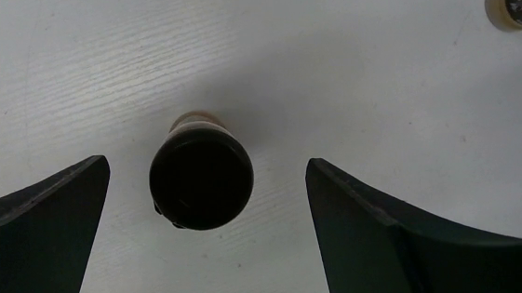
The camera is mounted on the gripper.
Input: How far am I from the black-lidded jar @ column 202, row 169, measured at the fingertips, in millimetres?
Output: 14 mm.
